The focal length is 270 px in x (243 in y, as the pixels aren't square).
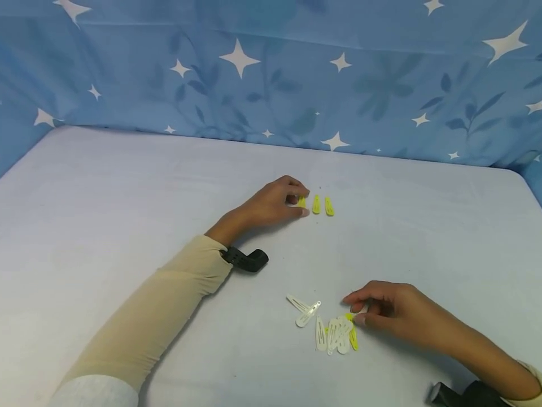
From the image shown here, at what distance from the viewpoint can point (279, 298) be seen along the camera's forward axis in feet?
1.23

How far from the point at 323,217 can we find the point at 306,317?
184 millimetres

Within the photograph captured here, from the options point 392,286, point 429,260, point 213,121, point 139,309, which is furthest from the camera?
point 213,121

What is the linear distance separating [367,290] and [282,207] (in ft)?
0.58

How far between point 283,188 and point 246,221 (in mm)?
93

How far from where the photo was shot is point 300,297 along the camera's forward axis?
37.4cm

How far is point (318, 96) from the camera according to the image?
0.46 meters

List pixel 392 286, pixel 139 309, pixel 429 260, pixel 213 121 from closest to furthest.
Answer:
pixel 139 309
pixel 392 286
pixel 429 260
pixel 213 121

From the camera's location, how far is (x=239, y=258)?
0.38 metres

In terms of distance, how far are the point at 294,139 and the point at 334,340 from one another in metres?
0.41

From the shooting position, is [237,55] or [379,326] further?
[237,55]

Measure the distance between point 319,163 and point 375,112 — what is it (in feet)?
0.49

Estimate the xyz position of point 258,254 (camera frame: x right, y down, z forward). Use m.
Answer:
(-0.019, 0.084, 0.393)

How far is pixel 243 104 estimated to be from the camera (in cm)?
50.1

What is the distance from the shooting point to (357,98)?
44.8cm

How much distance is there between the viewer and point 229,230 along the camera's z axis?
0.38 meters

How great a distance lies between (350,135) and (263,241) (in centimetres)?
29.7

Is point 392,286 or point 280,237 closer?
point 392,286

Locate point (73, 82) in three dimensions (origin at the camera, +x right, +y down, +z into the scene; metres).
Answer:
(-0.352, -0.241, 0.496)

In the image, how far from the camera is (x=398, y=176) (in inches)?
20.73

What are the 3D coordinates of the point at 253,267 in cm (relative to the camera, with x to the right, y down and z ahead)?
(-2.6, 10.2, 38.3)

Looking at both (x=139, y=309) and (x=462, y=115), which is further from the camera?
(x=462, y=115)

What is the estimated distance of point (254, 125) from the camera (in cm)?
53.9
